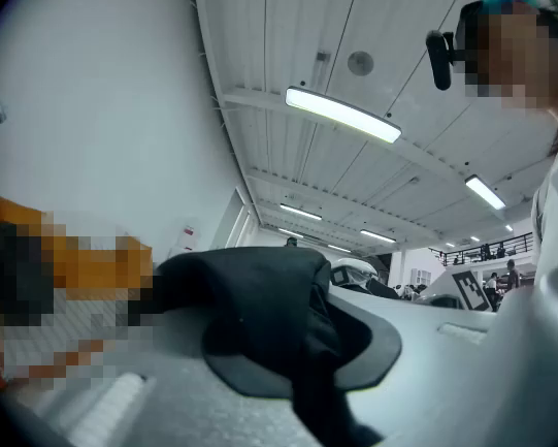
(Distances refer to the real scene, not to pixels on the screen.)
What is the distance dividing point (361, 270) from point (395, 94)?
1786mm

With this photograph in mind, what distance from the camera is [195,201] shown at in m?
2.395

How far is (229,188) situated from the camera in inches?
136.23

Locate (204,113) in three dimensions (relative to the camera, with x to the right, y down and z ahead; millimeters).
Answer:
(-1057, -1478, 1752)

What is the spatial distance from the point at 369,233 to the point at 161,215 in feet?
15.924

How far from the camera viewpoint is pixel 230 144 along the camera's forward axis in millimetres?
2747

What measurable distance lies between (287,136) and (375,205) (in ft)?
8.506

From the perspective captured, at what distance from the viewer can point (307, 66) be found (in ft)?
3.723

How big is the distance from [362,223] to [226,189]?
3999 mm

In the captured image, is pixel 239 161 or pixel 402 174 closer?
pixel 402 174

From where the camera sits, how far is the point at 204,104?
1666mm

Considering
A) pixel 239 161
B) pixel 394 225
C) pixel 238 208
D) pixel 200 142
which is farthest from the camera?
pixel 238 208

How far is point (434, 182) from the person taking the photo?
5.974 feet

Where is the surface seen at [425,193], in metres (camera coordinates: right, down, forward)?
(2.739, -0.512, 2.160)

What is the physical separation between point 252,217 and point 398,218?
4.984 meters

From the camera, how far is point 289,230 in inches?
272.78

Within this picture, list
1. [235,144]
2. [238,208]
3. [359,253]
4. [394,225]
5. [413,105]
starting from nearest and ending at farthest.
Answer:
[413,105], [235,144], [394,225], [238,208], [359,253]

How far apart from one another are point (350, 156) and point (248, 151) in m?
1.996

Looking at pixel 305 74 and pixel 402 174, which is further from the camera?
pixel 402 174

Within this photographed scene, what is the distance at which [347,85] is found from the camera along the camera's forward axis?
117.4 centimetres

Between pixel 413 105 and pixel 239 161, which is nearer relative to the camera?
pixel 413 105

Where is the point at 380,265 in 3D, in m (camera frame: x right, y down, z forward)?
(4.527, 2.022, 6.157)

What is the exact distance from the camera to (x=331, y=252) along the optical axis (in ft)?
22.276
